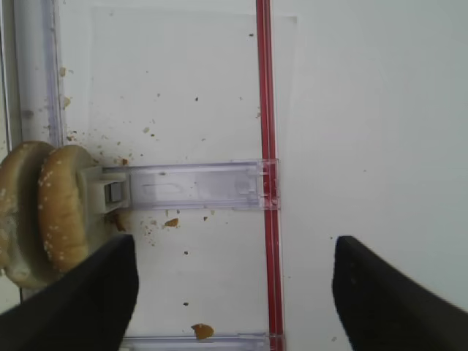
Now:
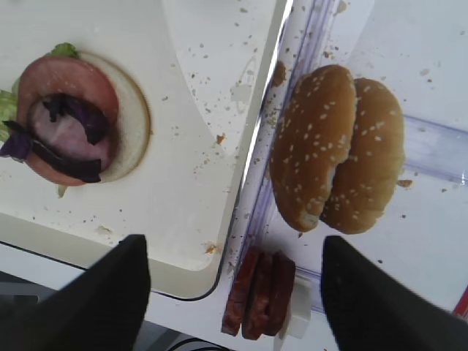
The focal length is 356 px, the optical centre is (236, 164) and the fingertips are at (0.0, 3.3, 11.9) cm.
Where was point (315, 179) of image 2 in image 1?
out of view
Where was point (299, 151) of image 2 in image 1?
out of view
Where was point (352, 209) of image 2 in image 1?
[57, 251]
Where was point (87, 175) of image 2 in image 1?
out of view
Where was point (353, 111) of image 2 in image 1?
[16, 169]
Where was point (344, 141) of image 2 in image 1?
[4, 193]
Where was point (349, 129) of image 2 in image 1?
[10, 183]
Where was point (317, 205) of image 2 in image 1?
[1, 254]
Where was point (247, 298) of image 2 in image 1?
out of view
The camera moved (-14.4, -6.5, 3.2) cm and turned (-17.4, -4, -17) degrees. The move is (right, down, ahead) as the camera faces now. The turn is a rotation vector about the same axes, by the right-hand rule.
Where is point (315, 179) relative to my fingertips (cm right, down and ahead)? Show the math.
Same point in image 1: out of view, so can't triangulate
Depth: about 15.9 cm
Right of the camera = (x - centre x) * depth / focal length = (315 - 236) * 15.9 / 356 = 3.5 cm
Down from the camera = (y - centre y) * depth / focal length = (179 - 164) * 15.9 / 356 = 0.7 cm
From the fingertips = (right, down, depth) - fingertips = (3.5, 0.7, 15.9) - (0.0, 3.3, 11.9) = (3.5, -2.6, 4.0) cm
Would the fingertips close on that exact spot? no
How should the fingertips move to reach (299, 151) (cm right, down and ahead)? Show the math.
Same point in image 1: out of view, so can't triangulate
Depth: about 16.7 cm
Right of the camera = (x - centre x) * depth / focal length = (299 - 236) * 16.7 / 356 = 3.0 cm
Down from the camera = (y - centre y) * depth / focal length = (151 - 164) * 16.7 / 356 = -0.6 cm
From the fingertips = (right, down, depth) - fingertips = (3.0, -0.6, 16.7) - (0.0, 3.3, 11.9) = (3.0, -3.9, 4.8) cm
Would the fingertips close on that exact spot? no
